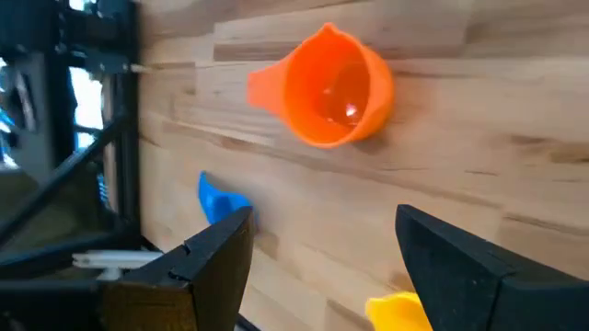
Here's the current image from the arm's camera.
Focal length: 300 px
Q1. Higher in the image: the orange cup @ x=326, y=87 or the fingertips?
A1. the orange cup @ x=326, y=87

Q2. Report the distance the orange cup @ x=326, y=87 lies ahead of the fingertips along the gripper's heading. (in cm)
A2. 16.9

